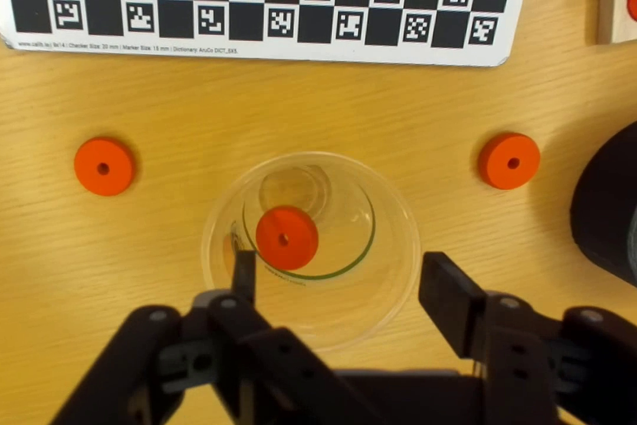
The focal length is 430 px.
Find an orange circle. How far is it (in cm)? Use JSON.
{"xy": [103, 161], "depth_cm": 26.8}
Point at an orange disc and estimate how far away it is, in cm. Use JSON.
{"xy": [286, 238], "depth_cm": 26.3}
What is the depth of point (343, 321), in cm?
32.5
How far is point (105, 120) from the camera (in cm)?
27.0
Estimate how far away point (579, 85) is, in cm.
27.4
